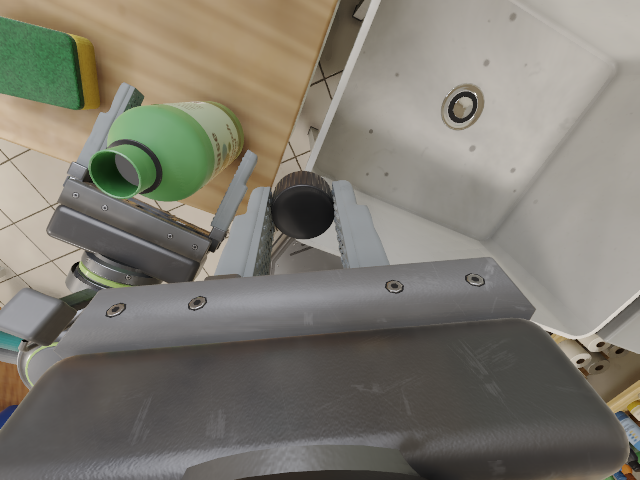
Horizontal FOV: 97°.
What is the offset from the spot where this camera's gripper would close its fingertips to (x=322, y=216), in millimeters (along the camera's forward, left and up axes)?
(-12, -11, -11)

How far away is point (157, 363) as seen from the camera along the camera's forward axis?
0.06 meters

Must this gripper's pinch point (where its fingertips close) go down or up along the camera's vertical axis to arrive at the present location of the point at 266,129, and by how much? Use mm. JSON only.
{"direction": "up", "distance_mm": 102}

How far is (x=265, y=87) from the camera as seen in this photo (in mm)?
302

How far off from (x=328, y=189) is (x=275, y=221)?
3.3 cm

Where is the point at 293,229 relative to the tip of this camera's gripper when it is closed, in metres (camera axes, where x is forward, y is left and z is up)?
(-0.008, 0.005, -0.018)

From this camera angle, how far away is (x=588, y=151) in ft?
1.90

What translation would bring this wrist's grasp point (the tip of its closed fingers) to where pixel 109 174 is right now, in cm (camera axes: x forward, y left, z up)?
(1.1, 11.9, 1.7)

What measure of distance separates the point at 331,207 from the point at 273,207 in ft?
0.10

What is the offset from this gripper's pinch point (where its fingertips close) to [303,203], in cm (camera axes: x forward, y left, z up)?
(-1.7, -0.1, -0.5)

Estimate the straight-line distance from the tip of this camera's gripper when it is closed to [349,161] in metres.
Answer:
0.51

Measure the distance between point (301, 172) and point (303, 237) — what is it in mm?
35

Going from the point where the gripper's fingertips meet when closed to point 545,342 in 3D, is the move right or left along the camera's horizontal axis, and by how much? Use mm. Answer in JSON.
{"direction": "right", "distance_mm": 55}

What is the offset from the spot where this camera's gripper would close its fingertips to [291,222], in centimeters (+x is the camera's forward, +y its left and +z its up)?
(-1.1, 0.6, -1.4)

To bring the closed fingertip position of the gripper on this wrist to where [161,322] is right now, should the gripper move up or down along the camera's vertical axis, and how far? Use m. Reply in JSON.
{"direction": "down", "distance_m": 0.043}

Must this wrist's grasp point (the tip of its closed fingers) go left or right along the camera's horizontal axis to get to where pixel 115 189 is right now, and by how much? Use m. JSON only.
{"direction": "left", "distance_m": 0.114}

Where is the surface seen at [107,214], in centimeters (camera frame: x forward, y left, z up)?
(21.9, 16.5, 2.0)

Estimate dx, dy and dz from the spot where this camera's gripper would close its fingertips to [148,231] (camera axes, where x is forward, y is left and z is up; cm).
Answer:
(6.5, 12.8, -1.6)

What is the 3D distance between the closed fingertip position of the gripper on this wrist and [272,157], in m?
0.20

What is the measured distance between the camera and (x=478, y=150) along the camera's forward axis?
64.1 cm
